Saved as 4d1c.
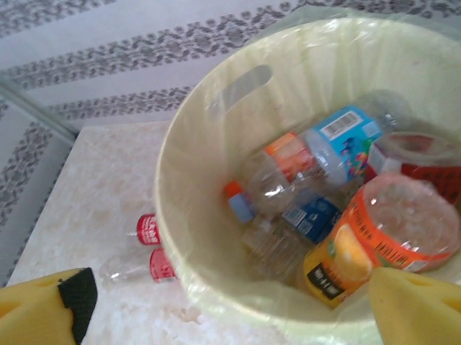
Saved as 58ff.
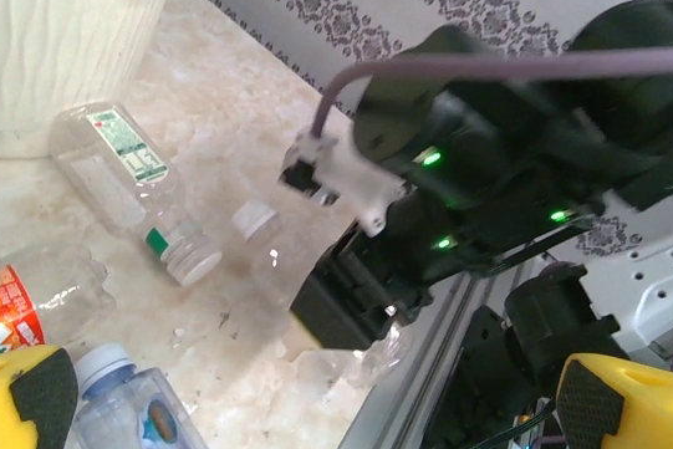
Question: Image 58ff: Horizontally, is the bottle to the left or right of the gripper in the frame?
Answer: Left

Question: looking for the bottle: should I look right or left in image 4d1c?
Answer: Right

